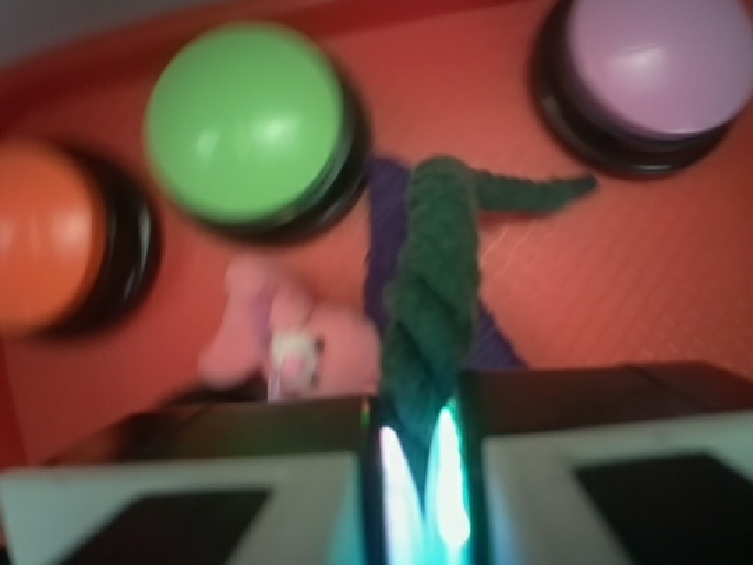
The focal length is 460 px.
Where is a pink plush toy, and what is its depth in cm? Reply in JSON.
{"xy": [314, 349], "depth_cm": 15.1}
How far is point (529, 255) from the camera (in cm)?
18.8
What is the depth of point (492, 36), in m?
0.190
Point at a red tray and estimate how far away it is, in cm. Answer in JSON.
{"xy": [745, 262], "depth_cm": 19.0}
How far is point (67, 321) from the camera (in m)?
0.169
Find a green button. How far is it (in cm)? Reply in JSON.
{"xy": [246, 105], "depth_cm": 15.8}
